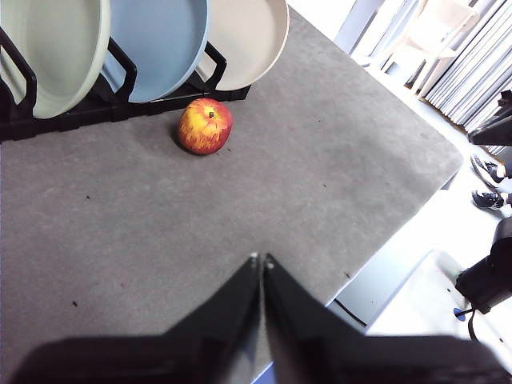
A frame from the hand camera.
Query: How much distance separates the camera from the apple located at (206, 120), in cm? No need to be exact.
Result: 47 cm.
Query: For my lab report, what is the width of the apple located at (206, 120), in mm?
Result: 66 mm.
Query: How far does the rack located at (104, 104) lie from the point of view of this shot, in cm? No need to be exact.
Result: 48 cm.
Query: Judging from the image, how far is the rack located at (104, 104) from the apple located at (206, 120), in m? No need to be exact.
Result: 0.14 m.
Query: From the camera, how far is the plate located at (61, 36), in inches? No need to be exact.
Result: 16 in.
